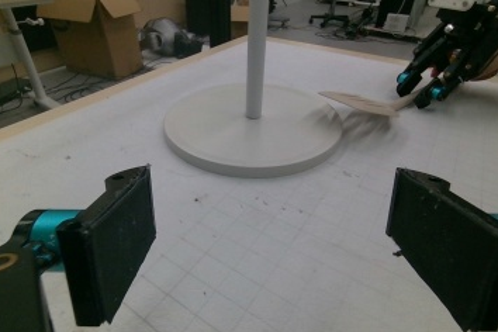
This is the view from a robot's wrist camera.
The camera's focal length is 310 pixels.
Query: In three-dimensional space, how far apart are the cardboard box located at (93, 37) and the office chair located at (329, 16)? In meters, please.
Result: 2.559
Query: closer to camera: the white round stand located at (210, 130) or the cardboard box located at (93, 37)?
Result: white round stand
